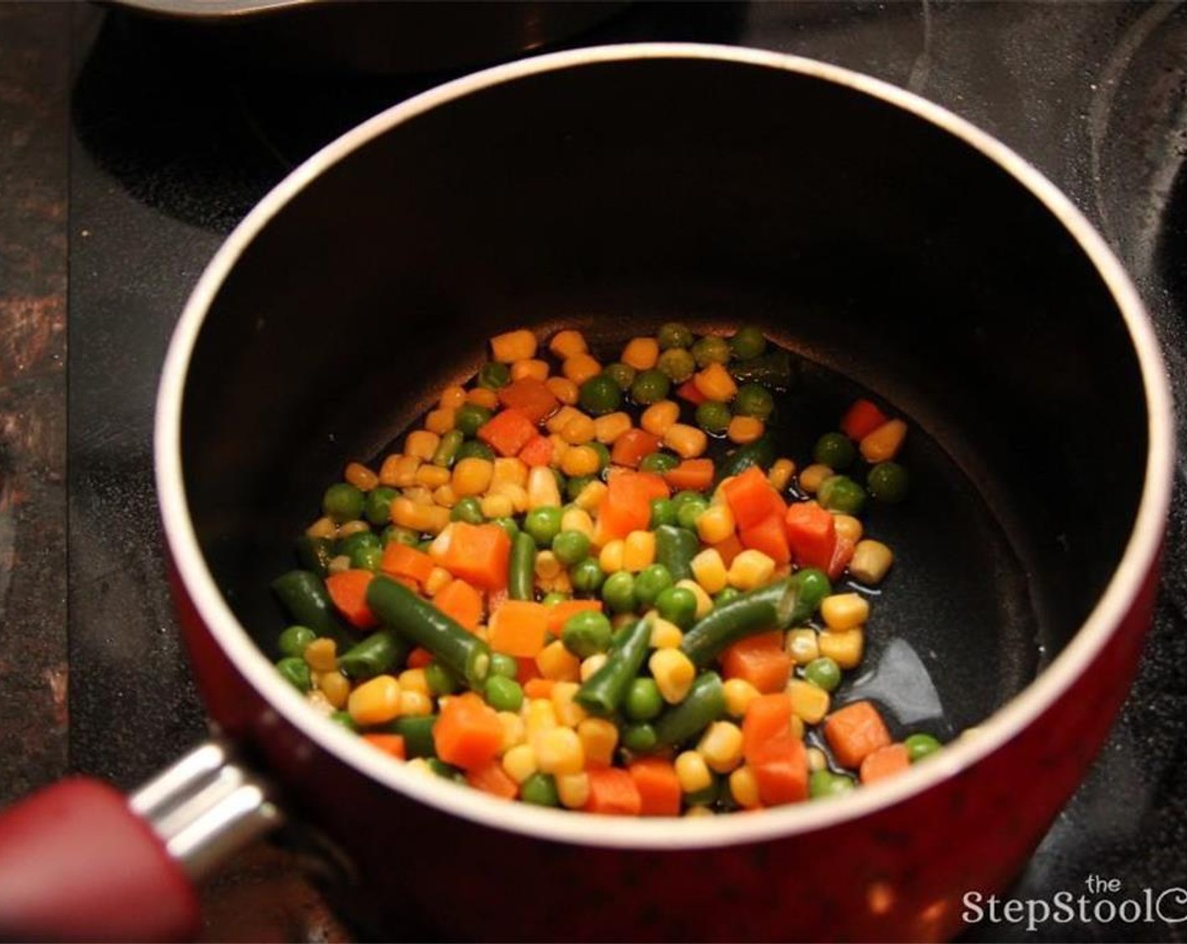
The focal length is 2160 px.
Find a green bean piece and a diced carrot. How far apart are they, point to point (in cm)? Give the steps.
Green bean piece: pixel (430, 630), depth: about 39.3 cm
Diced carrot: pixel (468, 732), depth: about 37.5 cm
Offset across the image: about 1.8 cm
Depth offset = 39.3 - 37.5 = 1.8 cm
Total distance = sqrt(offset across the image^2 + depth offset^2) = sqrt(1.8^2 + 1.8^2) = 2.5 cm
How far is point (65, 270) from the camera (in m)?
0.475
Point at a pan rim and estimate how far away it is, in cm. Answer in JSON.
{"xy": [695, 827], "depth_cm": 30.5}
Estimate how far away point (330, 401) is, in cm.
43.1
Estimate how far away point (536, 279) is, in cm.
45.2
